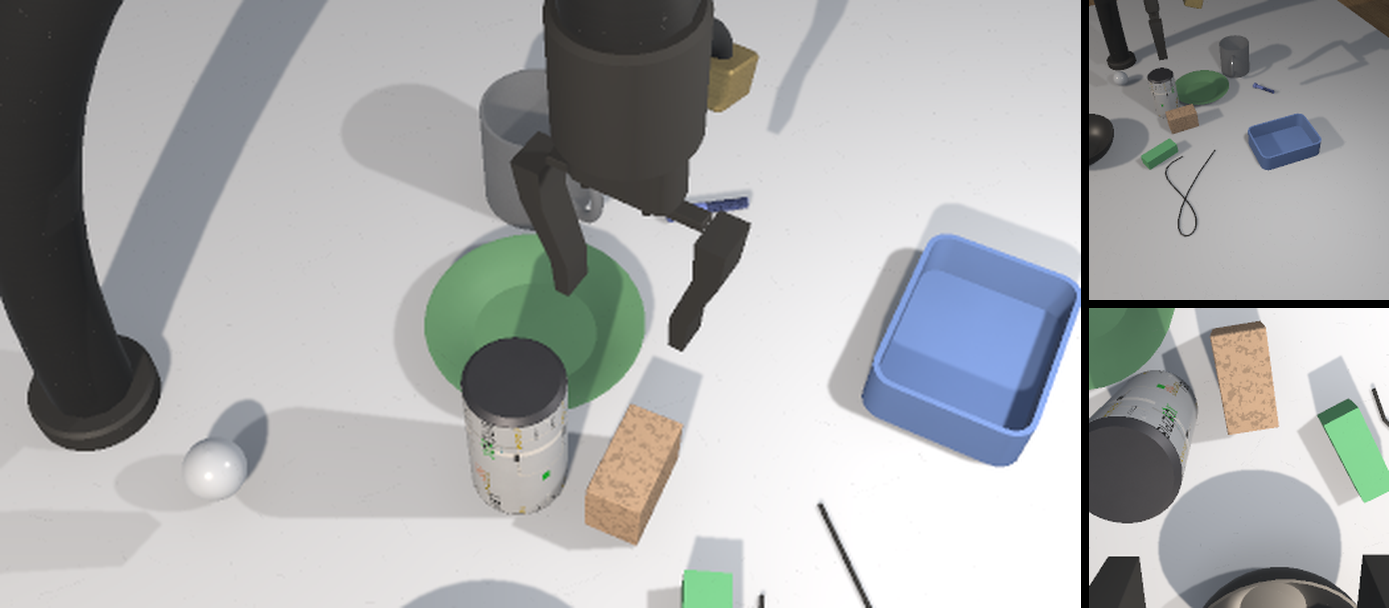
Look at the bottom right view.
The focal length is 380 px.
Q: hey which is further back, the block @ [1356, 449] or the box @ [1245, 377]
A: The block
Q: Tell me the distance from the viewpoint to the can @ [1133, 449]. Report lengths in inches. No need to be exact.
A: 8 inches
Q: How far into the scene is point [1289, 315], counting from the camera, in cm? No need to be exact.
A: 29 centimetres
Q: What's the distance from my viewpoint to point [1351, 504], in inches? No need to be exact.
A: 14 inches
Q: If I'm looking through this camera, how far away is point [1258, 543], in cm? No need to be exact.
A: 38 centimetres
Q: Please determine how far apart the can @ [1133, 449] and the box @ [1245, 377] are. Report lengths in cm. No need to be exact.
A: 10 centimetres
